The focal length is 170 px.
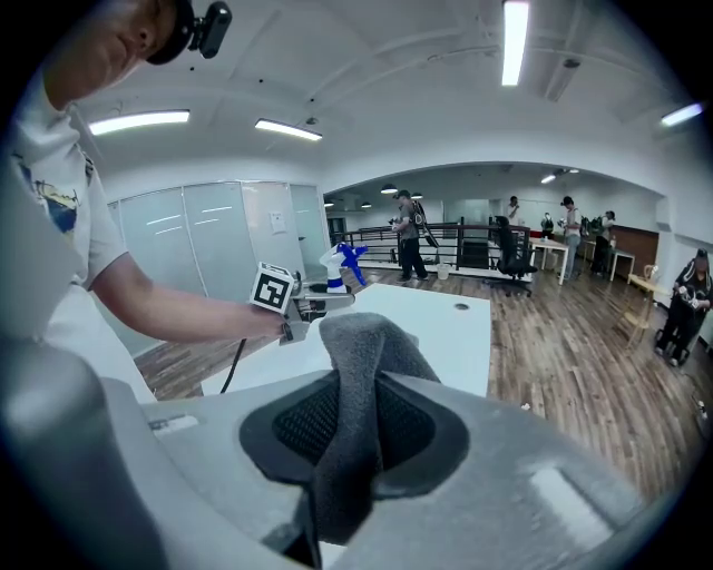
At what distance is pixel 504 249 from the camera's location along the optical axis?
6.397 ft

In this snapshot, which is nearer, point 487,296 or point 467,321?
point 467,321

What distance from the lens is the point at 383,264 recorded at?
4215mm

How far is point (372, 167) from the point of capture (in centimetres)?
323.9

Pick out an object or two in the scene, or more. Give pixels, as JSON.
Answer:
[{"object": "cloth", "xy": [354, 369]}]

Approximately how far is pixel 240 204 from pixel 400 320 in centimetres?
354.9

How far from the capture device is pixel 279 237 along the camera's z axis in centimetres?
342.4

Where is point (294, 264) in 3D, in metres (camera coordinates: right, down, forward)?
(-1.540, -0.508, 3.863)

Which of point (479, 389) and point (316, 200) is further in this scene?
point (316, 200)

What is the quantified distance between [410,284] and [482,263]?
193.9cm

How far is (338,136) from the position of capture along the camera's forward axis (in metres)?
3.196

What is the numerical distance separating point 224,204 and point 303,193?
1.902 meters

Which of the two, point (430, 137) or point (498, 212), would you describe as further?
point (498, 212)

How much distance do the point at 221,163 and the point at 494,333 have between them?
4.775m

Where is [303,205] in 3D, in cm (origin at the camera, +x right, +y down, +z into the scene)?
(-136.0, -197.4, 379.1)

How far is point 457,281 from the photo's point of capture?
276.1 cm

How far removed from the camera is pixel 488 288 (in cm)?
230.7

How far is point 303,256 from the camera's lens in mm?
4042
